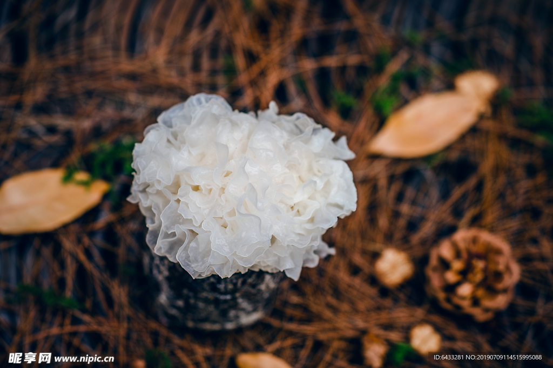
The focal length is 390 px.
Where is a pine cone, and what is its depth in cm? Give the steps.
Position in the image: (472, 273)
Endpoints: (430, 258), (513, 288)
Apparent size = √((513 − 430)² + (288 − 258)²) = 88 px
True size ≈ 5.3 cm
Depth = focal length × true size / apparent size = 390 × 5.3 / 88 = 23.5 cm
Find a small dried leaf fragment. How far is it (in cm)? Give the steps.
Position in the image: (435, 117)
Endpoints: (370, 153), (498, 80)
Apparent size = √((498 − 370)² + (153 − 80)²) = 147 px
True size ≈ 10.1 cm
Depth = focal length × true size / apparent size = 390 × 10.1 / 147 = 26.8 cm
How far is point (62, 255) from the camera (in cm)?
23.8
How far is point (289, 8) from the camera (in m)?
0.286
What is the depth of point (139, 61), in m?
0.271
